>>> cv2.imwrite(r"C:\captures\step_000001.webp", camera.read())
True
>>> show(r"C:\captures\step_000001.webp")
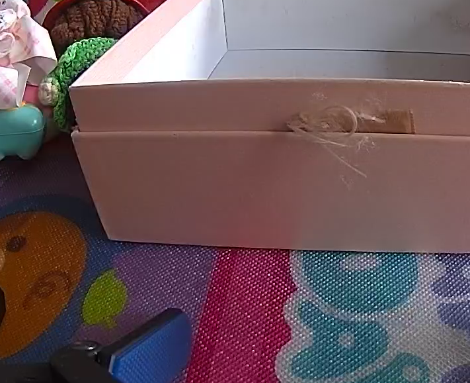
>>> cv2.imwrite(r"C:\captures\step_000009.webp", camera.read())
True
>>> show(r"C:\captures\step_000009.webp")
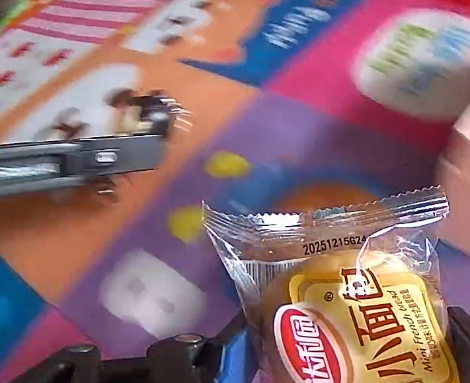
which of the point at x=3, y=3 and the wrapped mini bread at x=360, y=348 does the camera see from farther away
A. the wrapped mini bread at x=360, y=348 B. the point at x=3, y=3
B. the point at x=3, y=3

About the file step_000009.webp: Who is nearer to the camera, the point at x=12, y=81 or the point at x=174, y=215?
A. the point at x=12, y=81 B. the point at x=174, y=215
B. the point at x=174, y=215

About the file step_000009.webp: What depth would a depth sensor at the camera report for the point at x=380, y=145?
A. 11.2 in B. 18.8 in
A. 11.2 in

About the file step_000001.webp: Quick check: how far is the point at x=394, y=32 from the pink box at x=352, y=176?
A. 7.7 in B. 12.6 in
A. 7.7 in

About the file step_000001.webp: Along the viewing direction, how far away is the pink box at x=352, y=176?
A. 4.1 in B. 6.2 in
B. 6.2 in

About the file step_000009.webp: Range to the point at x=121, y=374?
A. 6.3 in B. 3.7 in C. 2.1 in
B. 3.7 in

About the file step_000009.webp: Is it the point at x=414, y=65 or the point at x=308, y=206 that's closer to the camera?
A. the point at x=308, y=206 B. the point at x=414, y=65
A. the point at x=308, y=206

